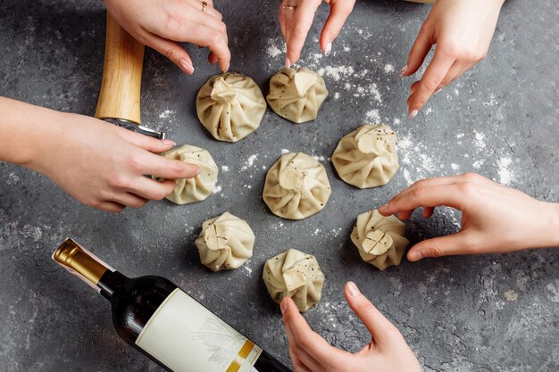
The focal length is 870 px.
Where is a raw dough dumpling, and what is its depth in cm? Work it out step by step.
Location: (230, 106)
Edge pixels: (210, 78), (250, 133)
Span in pixels = sqrt((250 - 210)**2 + (133 - 78)**2) = 68 px
Actual span ~ 7.6 cm
Depth = focal length * actual span / span in pixels = 870 * 7.6 / 68 = 97.2 cm
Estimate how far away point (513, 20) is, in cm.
101.7
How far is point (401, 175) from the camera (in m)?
0.995
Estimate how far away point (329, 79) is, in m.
1.010
